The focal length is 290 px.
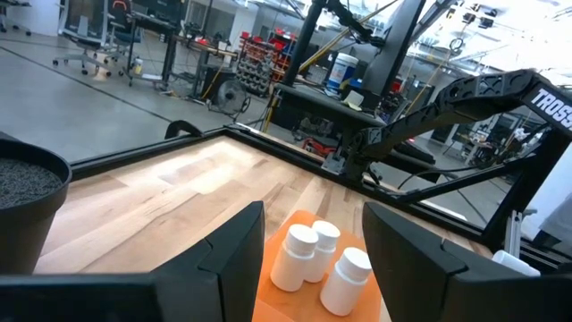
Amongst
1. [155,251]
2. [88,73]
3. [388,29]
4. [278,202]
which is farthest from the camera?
[88,73]

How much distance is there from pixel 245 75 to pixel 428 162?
345.7 cm

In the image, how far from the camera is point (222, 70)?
3.90 metres

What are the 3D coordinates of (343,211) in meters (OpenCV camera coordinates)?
(0.114, 0.099, 0.600)

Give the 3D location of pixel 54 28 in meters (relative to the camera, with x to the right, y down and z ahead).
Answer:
(-3.556, -2.055, 4.342)

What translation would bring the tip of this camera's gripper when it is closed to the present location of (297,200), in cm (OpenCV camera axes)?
(0.7, 5.4, 46.7)

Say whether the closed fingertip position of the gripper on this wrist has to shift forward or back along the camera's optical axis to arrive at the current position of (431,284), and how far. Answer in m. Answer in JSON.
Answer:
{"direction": "back", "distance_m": 0.045}

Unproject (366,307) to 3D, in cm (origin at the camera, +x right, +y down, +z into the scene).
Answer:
(9.7, 17.8, 35.8)

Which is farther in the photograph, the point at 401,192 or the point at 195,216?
the point at 401,192

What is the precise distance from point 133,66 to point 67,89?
1.21 m

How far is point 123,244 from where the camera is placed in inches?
12.83

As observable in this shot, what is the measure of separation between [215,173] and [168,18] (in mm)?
4015

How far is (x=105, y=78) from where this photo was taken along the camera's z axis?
12.814 ft

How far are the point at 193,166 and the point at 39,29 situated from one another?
545.3 centimetres

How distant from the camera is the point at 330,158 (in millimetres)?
808

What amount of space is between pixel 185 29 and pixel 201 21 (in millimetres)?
329

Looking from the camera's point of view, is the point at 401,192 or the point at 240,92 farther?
the point at 240,92

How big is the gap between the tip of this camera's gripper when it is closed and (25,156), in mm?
291

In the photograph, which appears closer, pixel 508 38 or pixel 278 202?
pixel 278 202

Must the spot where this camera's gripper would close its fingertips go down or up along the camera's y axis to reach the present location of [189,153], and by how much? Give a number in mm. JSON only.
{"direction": "up", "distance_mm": 41}

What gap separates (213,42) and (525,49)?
4.43 m

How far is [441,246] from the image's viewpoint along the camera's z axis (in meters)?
0.07

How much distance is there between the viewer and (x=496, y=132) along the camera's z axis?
414.0 centimetres

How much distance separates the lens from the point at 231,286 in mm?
65

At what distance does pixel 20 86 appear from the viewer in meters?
2.71

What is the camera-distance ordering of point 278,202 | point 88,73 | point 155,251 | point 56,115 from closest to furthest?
point 155,251, point 278,202, point 56,115, point 88,73

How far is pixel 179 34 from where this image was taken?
411.9cm
